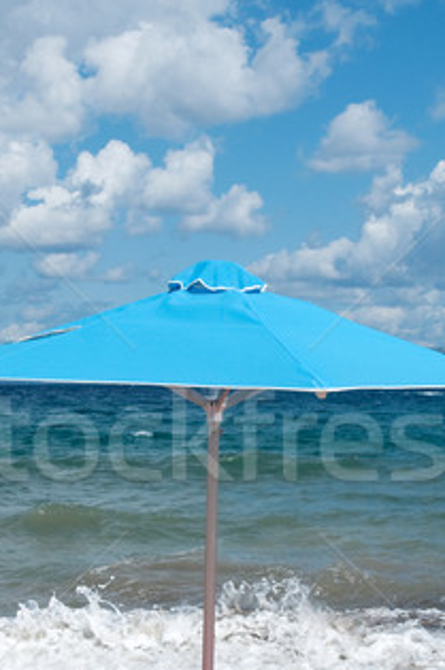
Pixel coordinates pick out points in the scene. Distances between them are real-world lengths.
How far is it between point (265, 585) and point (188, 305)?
6.47 meters

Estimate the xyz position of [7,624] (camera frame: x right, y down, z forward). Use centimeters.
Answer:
(-204, 274, 834)

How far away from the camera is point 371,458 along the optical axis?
23322 millimetres

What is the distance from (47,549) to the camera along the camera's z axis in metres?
12.0

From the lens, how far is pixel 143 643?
807 centimetres

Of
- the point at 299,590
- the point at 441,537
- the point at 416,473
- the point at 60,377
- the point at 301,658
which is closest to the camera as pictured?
the point at 60,377

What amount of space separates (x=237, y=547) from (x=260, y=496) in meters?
4.28

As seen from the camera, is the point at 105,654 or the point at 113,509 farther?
the point at 113,509

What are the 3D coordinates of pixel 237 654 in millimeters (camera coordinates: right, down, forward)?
(130, 2773, 7636)

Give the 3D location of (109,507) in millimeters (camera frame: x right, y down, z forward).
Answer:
(-1891, 2891, 14976)

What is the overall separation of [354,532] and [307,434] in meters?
16.0

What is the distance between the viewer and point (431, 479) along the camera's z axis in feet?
61.8

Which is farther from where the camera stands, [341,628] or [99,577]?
[99,577]

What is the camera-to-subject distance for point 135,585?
10.1 metres

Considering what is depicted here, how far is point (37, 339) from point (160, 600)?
19.5 feet

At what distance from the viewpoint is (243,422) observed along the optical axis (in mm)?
35153

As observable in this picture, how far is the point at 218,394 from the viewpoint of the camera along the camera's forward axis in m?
4.42

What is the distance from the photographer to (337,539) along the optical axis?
12537 millimetres

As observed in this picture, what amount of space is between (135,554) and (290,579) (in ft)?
8.14

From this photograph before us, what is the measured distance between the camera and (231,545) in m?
12.1

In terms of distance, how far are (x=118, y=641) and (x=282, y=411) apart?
34102 millimetres

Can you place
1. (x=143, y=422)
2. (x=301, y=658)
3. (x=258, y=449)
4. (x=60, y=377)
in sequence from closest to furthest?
1. (x=60, y=377)
2. (x=301, y=658)
3. (x=258, y=449)
4. (x=143, y=422)

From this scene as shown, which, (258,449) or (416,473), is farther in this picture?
(258,449)
